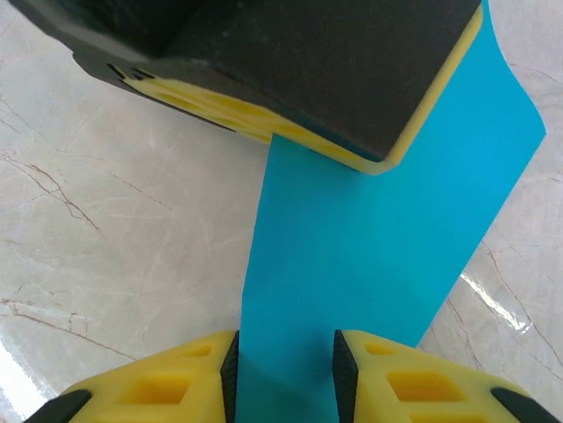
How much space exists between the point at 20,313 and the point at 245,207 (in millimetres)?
73

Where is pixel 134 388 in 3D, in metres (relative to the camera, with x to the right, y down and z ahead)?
(-0.026, 0.031, 0.067)

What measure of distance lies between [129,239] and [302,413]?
73 mm

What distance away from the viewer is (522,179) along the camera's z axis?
5.77 inches

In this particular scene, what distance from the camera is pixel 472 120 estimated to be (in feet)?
0.455

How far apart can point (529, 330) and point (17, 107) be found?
190 millimetres

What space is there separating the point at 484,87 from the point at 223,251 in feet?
0.380

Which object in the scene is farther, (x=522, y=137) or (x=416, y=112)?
(x=522, y=137)

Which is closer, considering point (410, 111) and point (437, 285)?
point (410, 111)

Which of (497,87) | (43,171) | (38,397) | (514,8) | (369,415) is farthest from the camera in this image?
(514,8)

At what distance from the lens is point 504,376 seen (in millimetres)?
120

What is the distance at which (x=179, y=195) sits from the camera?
0.127m

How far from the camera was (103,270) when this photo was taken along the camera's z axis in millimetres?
115

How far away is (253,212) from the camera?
0.420 ft

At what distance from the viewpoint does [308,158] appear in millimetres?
116

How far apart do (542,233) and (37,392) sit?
0.566ft

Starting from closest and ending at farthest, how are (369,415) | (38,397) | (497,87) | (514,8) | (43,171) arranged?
(369,415) → (38,397) → (43,171) → (497,87) → (514,8)

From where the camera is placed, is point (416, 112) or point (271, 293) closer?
point (416, 112)

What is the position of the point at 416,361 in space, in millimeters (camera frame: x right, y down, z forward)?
(26, 29, 72)

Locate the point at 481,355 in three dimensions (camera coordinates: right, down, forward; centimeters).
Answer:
(6.4, 4.6, 12.1)

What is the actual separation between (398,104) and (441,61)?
0.012m

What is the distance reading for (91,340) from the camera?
10.9 centimetres

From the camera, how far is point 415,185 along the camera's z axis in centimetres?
12.8
